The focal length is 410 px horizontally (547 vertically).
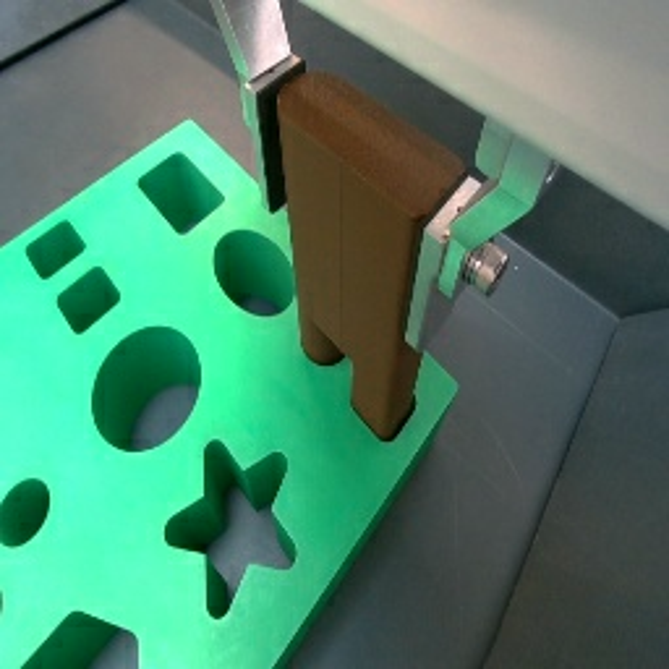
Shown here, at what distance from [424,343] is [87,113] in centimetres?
37.9

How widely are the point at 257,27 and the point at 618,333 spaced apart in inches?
11.16

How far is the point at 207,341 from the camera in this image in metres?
0.219

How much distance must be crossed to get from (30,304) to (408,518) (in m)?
0.232

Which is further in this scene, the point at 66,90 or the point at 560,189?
the point at 66,90

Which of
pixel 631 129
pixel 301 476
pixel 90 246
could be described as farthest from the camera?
pixel 90 246

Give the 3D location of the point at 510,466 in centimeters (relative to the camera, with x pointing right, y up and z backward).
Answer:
(11.4, -6.1, -25.1)

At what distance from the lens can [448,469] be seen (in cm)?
24.9

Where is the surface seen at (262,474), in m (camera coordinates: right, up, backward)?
(-0.032, -0.053, -0.204)

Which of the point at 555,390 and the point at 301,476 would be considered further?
the point at 555,390

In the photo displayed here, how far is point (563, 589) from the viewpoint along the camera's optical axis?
0.634 feet

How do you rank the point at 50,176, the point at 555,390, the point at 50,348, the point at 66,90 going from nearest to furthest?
1. the point at 50,348
2. the point at 555,390
3. the point at 50,176
4. the point at 66,90

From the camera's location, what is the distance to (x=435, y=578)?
22.3cm

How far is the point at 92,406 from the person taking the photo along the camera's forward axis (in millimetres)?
202

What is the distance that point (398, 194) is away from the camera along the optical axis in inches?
4.40

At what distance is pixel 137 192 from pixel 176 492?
15.6cm

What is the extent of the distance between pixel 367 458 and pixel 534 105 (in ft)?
0.485

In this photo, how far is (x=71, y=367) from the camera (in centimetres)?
20.9

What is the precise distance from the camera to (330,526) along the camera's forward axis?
0.596 feet

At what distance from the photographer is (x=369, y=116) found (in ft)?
0.409

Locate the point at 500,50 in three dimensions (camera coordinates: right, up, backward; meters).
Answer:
(0.030, 0.036, -0.069)

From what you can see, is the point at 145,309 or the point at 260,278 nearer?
the point at 145,309

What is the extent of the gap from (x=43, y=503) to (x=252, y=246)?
15.2 cm
